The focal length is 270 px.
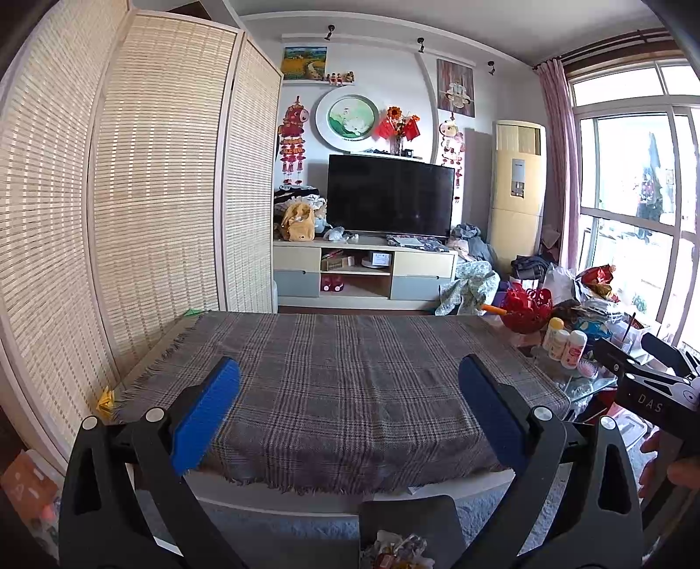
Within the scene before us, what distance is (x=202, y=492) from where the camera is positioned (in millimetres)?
449

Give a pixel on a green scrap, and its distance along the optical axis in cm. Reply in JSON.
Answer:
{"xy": [192, 312], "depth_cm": 79.3}

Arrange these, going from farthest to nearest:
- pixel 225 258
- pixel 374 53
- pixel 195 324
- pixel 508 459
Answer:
pixel 374 53, pixel 225 258, pixel 195 324, pixel 508 459

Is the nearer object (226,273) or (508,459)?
(508,459)

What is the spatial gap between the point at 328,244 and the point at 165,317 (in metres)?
1.23

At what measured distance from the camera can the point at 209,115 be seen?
693 mm

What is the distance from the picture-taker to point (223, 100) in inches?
27.95

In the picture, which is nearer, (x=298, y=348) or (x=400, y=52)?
(x=298, y=348)

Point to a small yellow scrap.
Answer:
(106, 398)

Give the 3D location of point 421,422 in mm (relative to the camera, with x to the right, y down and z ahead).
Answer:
(127, 253, 429)

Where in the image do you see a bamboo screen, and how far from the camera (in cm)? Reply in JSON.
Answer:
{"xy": [131, 197], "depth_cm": 55.1}

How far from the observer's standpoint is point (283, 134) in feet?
6.64

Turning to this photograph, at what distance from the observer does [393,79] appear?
6.291ft

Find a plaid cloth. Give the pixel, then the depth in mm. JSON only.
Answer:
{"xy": [341, 376], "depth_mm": 562}

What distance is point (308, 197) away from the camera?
1943mm

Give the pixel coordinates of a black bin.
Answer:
[409, 525]

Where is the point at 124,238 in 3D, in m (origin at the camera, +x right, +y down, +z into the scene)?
(-0.652, -0.126, 0.566)

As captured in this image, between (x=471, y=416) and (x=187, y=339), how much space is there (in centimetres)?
71.5

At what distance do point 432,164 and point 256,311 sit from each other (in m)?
1.82

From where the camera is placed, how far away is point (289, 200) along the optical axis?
71.83 inches

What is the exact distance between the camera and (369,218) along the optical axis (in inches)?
84.32

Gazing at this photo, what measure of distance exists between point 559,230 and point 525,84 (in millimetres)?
1684
